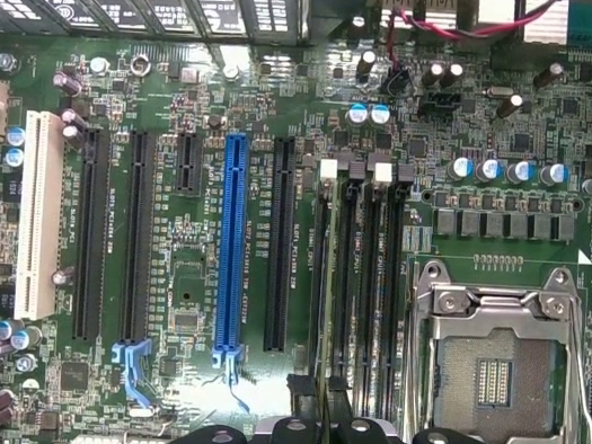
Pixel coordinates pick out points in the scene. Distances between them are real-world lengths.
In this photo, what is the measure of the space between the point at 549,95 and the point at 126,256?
0.199 meters

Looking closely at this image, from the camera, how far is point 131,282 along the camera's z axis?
18.9cm

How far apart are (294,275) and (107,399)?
98mm

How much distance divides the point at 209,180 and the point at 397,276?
0.300 ft

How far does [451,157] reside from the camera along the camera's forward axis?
0.195 meters

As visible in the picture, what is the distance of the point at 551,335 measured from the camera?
18.5 centimetres

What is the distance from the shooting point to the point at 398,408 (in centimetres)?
19.0

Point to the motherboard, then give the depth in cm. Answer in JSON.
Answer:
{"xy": [196, 97], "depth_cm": 19.5}

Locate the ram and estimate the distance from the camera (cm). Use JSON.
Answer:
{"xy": [327, 311], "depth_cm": 18.2}

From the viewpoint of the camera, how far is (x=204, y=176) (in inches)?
7.64

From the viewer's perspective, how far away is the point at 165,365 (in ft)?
0.629

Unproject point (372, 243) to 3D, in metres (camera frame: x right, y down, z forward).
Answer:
(0.033, 0.009, 0.191)

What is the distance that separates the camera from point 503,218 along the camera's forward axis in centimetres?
19.0

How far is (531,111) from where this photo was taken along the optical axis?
0.195 meters

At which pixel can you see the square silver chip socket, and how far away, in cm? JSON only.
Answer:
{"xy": [496, 367], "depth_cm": 18.9}

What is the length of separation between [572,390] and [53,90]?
26.2 centimetres

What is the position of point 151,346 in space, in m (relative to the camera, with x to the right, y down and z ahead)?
(-0.063, 0.054, 0.192)
